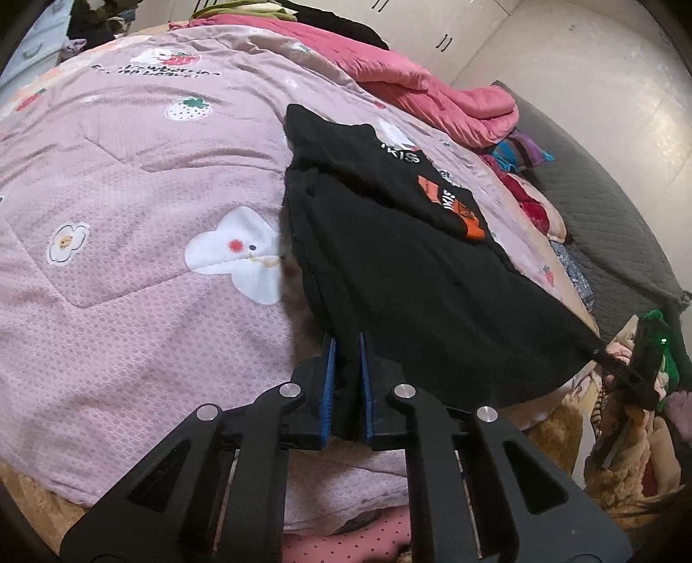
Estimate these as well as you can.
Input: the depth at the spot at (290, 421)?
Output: 7 cm
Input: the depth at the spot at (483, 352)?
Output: 23 cm
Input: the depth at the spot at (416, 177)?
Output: 41 cm
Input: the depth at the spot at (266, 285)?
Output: 17 cm
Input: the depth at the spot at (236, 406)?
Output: 12 cm
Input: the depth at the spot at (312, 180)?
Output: 25 cm
